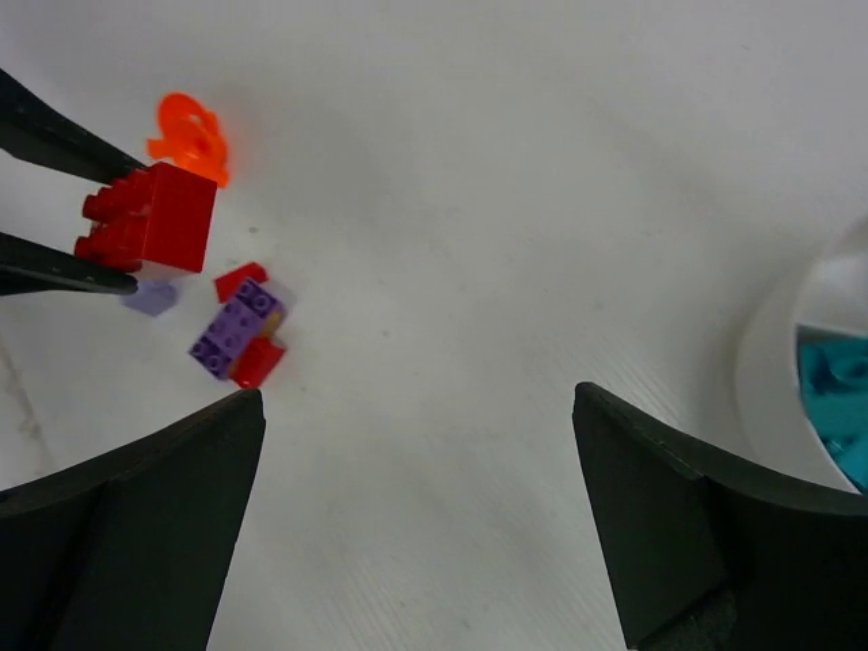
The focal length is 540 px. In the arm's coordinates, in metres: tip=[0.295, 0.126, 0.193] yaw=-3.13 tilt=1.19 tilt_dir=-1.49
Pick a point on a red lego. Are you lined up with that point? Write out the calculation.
Red lego: at (152, 216)
Going straight down, the gripper lands at: (481, 452)
Gap right in the picture ≈ -0.082 m
Gap up in the picture ≈ 0.059 m
Picture right, in the arm's axes = (cos(yaw), sin(yaw)) = (cos(-3.13), sin(-3.13)) = (-1.000, -0.012)
Picture up, in the arm's axes = (-sin(yaw), cos(yaw)) = (0.012, -1.000)
Move = gap right × picture right + gap up × picture up = -0.082 × (-1.000, -0.012) + 0.059 × (0.012, -1.000) = (0.083, -0.058) m
Goal = tip + move = (0.295, 0.126) + (0.083, -0.058) = (0.378, 0.068) m
Length of the move = √(0.083² + (-0.058)²) = 0.101 m
Lined up (within 0.02 m)? 0.101 ≥ 0.02, so no
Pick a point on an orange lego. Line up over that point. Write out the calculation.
Orange lego: at (191, 141)
Going straight down, the gripper lands at: (481, 452)
Gap right in the picture ≈ -0.201 m
Gap up in the picture ≈ 0.225 m
Picture right, in the arm's axes = (cos(yaw), sin(yaw)) = (cos(-3.13), sin(-3.13)) = (-1.000, -0.012)
Picture up, in the arm's axes = (-sin(yaw), cos(yaw)) = (0.012, -1.000)
Move = gap right × picture right + gap up × picture up = -0.201 × (-1.000, -0.012) + 0.225 × (0.012, -1.000) = (0.204, -0.223) m
Goal = tip + move = (0.295, 0.126) + (0.204, -0.223) = (0.499, -0.097) m
Length of the move = √(0.204² + (-0.223)²) = 0.302 m
Lined up already (within 0.02 m)? 0.302 ≥ 0.02, so no
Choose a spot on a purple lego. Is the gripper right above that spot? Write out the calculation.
Purple lego: at (155, 297)
Going straight down, the gripper lands at: (481, 452)
Gap right in the picture ≈ -0.224 m
Gap up in the picture ≈ 0.111 m
Picture right, in the arm's axes = (cos(yaw), sin(yaw)) = (cos(-3.13), sin(-3.13)) = (-1.000, -0.012)
Picture up, in the arm's axes = (-sin(yaw), cos(yaw)) = (0.012, -1.000)
Move = gap right × picture right + gap up × picture up = -0.224 × (-1.000, -0.012) + 0.111 × (0.012, -1.000) = (0.225, -0.108) m
Goal = tip + move = (0.295, 0.126) + (0.225, -0.108) = (0.520, 0.018) m
Length of the move = √(0.225² + (-0.108)²) = 0.250 m
Lined up (within 0.02 m)? 0.250 ≥ 0.02, so no
